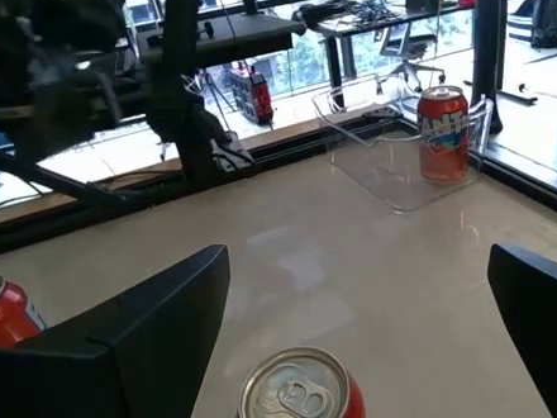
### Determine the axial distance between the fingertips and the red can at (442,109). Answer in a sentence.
I'd say 42.3 cm.

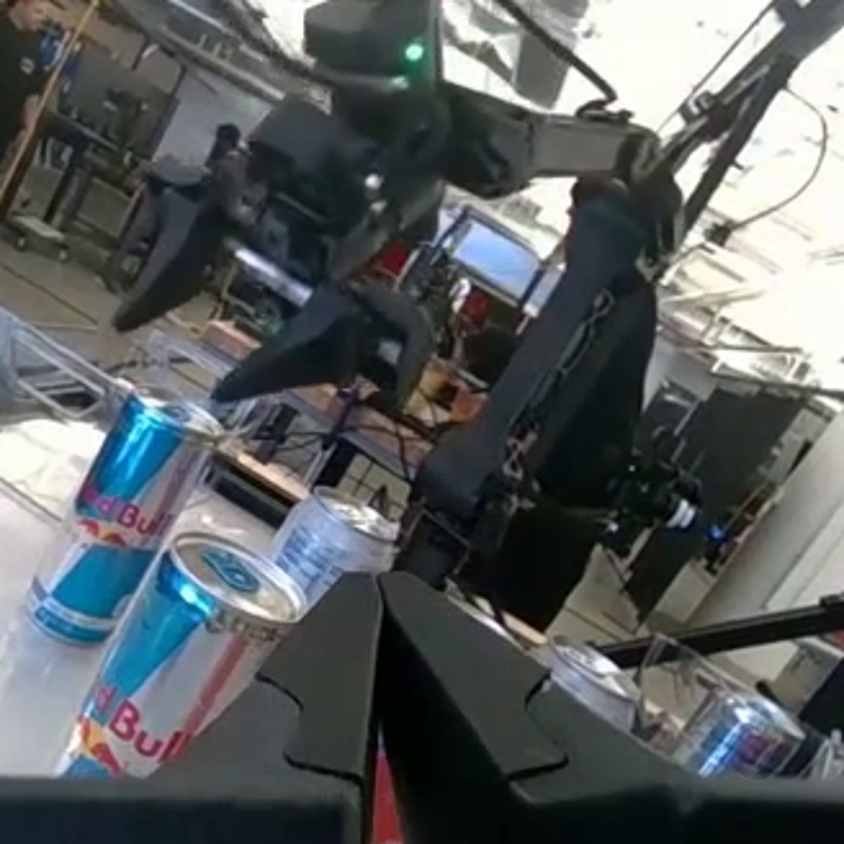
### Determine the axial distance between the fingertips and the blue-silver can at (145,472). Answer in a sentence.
I'd say 30.4 cm.

